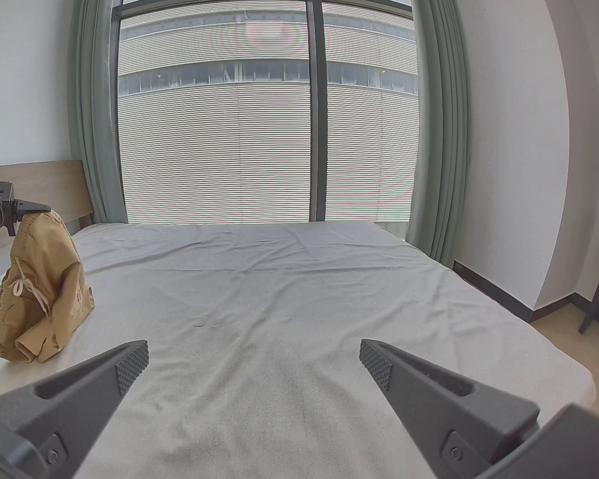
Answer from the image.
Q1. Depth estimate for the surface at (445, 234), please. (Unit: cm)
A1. about 162.3 centimetres

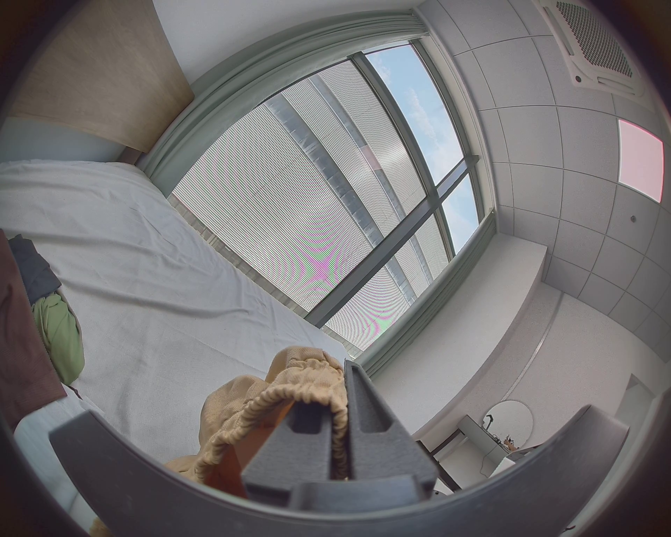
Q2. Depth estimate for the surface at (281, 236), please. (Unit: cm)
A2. about 119.8 centimetres

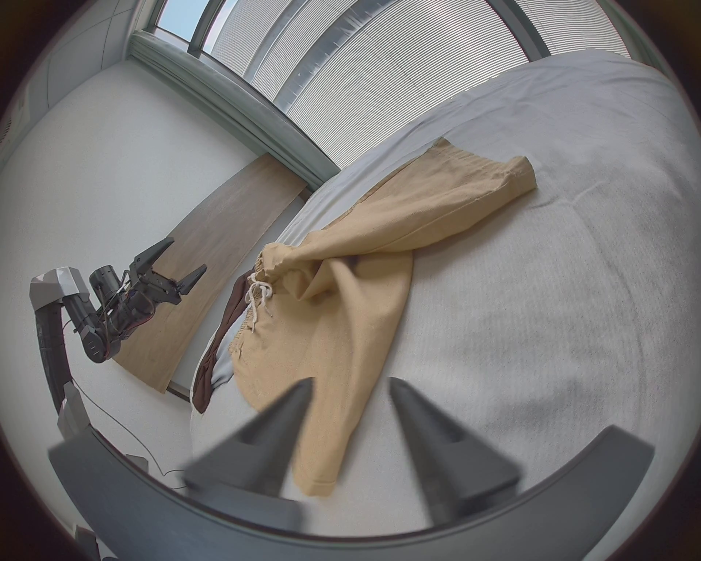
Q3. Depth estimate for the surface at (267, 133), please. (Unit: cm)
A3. about 97.6 centimetres

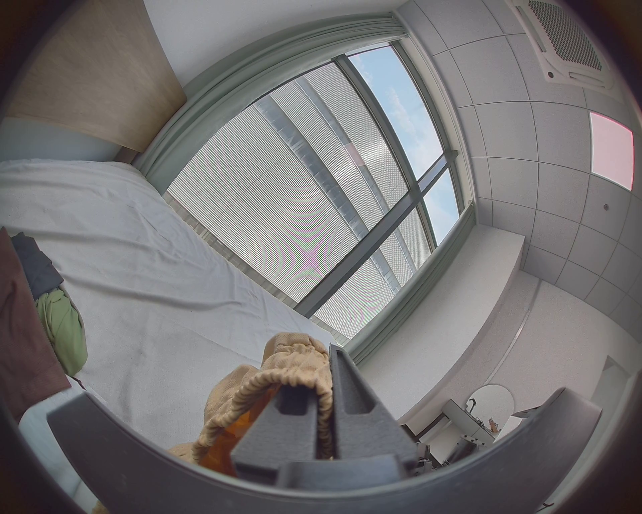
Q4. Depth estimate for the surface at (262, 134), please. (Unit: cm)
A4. about 96.1 centimetres

